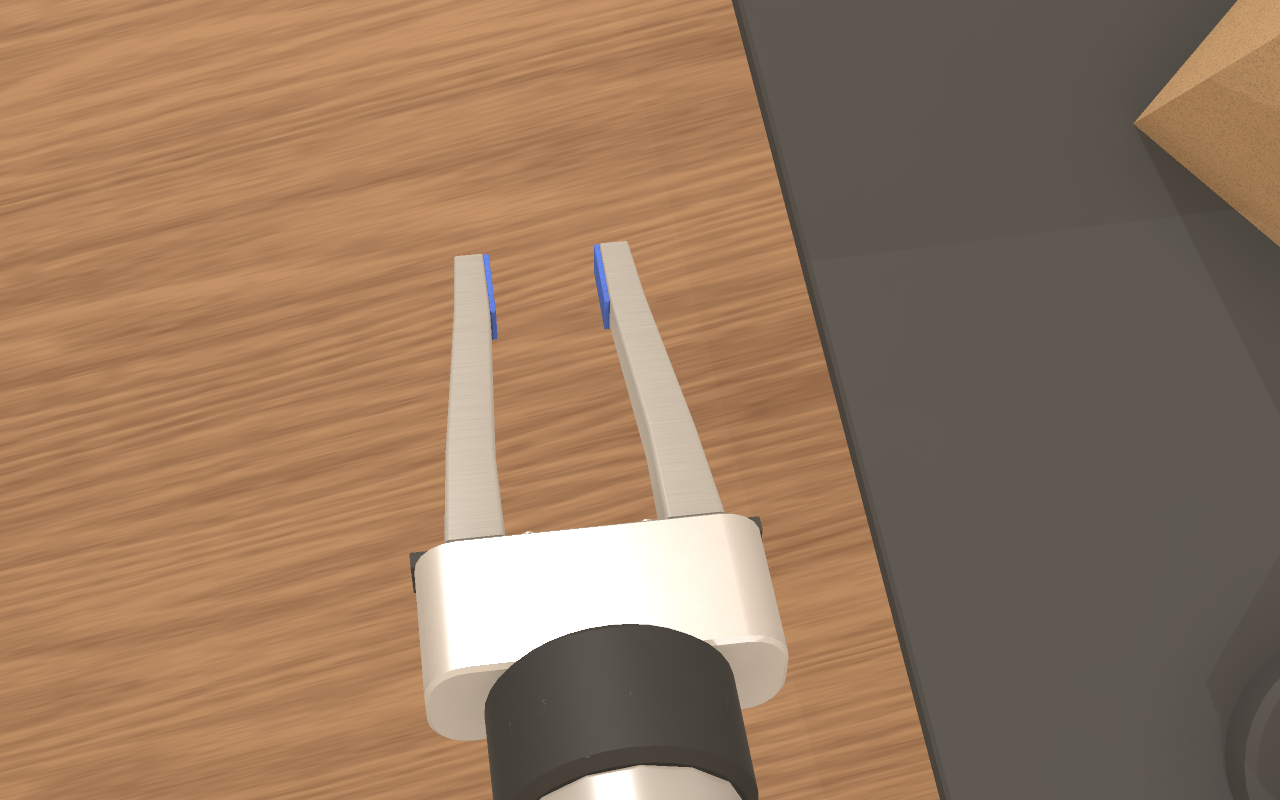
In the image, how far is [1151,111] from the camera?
79.0 cm

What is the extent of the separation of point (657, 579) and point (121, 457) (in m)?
1.061

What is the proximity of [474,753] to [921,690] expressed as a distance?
74.4 cm

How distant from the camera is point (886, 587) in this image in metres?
0.835

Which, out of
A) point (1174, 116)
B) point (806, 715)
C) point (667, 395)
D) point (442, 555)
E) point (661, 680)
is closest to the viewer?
point (661, 680)

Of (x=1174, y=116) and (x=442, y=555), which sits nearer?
(x=442, y=555)

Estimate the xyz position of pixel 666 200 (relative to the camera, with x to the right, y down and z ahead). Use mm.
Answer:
(21, -158, 1500)

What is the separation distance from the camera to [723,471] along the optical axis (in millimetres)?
1498

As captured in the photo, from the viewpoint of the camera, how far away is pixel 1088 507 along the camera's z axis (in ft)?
2.673

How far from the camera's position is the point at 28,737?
1.498 metres

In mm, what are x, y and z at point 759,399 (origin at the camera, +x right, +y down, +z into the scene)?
(95, 0, 1498)

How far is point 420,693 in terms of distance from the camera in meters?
1.497

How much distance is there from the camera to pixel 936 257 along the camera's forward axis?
81.6cm

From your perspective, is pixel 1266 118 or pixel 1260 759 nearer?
pixel 1266 118

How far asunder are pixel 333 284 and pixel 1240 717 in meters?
0.890

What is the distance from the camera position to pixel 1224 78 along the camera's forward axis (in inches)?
27.38

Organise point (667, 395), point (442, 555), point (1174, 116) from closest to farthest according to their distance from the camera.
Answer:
point (442, 555) < point (667, 395) < point (1174, 116)

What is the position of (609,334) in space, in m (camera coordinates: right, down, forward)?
(-0.024, -0.052, 1.499)

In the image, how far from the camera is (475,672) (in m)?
0.505

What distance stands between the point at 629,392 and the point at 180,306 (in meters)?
0.972

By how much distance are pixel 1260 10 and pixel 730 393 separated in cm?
80.8

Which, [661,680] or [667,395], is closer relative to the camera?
[661,680]

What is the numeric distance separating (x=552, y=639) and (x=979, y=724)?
35.5cm
